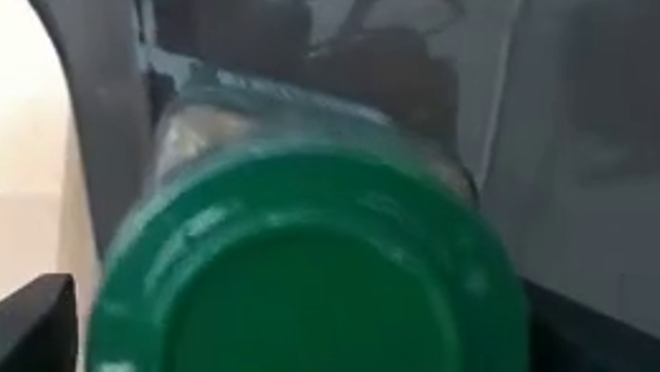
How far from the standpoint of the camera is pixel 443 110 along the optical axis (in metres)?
0.19

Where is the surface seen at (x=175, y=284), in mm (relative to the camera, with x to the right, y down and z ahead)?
(-14, 9, 72)

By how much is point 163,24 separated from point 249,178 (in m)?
0.12

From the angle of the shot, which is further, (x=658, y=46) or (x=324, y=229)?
(x=658, y=46)

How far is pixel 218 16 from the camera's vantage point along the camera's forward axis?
181 mm

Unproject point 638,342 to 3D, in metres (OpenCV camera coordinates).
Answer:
(0.030, 0.015, 0.087)

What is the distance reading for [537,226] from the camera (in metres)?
0.20

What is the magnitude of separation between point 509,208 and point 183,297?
0.456ft

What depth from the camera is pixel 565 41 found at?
0.637 ft

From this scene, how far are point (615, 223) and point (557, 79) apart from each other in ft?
0.12

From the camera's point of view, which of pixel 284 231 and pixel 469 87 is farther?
pixel 469 87

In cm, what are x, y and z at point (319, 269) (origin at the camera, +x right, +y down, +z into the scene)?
(-0.1, 0.7, 7.4)

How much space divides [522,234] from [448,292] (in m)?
0.13

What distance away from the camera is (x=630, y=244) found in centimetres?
20.7

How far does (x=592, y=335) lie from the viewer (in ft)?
0.29

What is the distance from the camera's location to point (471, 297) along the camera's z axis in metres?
0.08

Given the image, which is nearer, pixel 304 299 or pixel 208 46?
pixel 304 299

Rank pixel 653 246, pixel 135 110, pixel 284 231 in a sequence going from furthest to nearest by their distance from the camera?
pixel 653 246 > pixel 135 110 > pixel 284 231

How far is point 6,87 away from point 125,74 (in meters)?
0.03

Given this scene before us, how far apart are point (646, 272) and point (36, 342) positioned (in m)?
0.16

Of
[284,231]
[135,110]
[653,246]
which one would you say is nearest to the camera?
[284,231]

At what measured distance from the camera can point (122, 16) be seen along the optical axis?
0.582 ft

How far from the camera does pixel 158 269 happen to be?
7.2 cm
